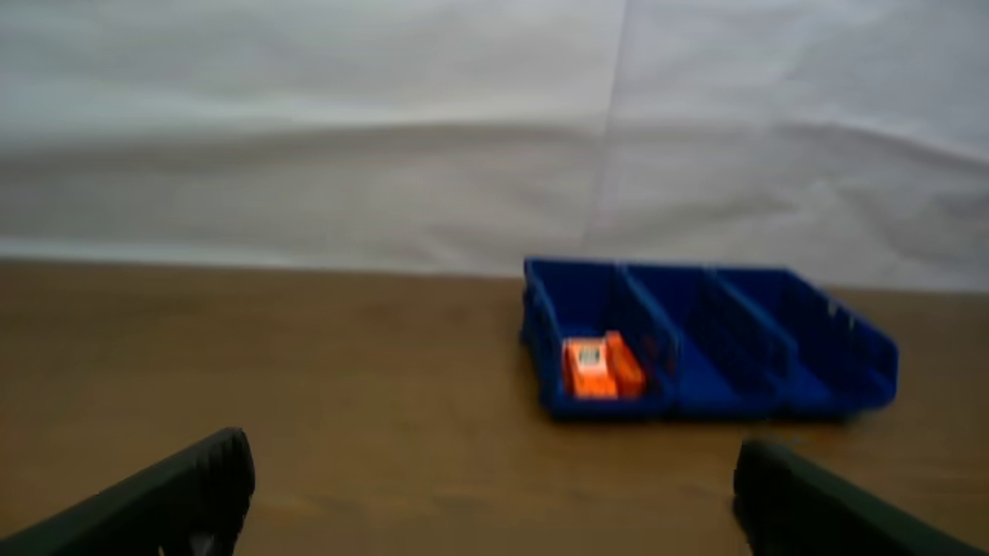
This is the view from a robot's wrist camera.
The forward distance from the fingertips along the approach axis to the blue tray at (753,349) is 307 mm.
Measured against the claw, the blue tray at (753,349) lies right.
